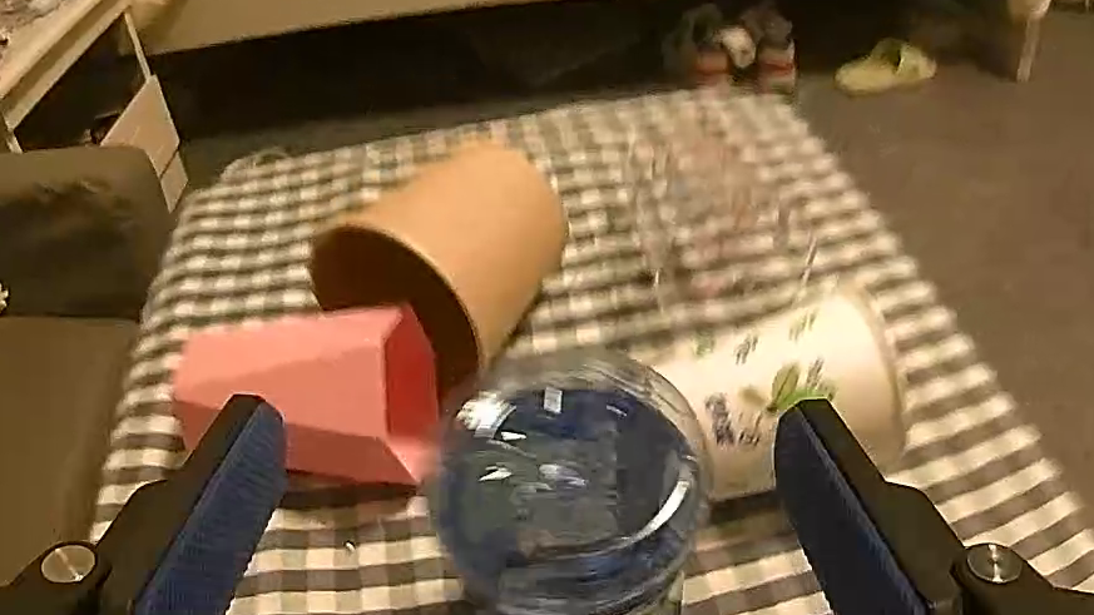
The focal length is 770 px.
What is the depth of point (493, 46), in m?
1.662
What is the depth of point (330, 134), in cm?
152.7
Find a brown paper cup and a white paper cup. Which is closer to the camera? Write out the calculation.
Brown paper cup: at (469, 237), depth ~ 29.7 cm
White paper cup: at (741, 378), depth ~ 24.6 cm
Depths: 24.6 < 29.7
Closer to the camera: white paper cup
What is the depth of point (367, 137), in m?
1.517
